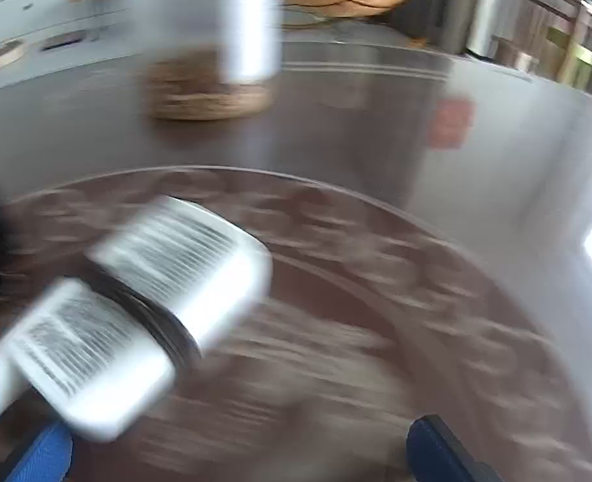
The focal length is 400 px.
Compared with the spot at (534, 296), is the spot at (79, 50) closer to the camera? nope
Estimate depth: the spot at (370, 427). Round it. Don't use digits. four inches
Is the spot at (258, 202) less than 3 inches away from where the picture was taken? nope
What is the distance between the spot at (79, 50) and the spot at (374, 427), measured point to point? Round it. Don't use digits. ninety-two inches
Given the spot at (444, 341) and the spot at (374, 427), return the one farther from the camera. the spot at (444, 341)
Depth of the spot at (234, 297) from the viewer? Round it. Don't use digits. four inches
